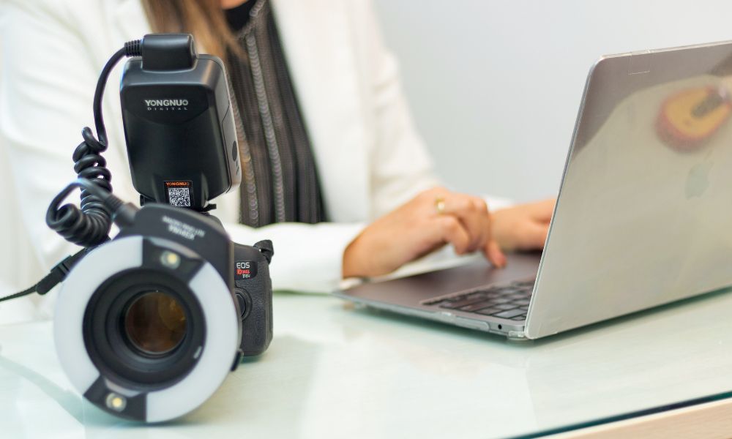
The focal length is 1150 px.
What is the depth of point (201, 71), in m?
0.752
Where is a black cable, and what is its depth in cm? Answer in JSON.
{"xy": [91, 170], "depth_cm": 81.8}
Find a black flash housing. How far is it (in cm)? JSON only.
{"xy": [178, 123], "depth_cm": 76.0}
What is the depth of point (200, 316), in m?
0.701
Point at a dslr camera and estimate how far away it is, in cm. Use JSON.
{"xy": [161, 247], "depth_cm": 69.1}
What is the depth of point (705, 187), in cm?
90.9
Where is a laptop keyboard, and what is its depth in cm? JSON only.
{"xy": [491, 301], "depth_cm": 96.9}
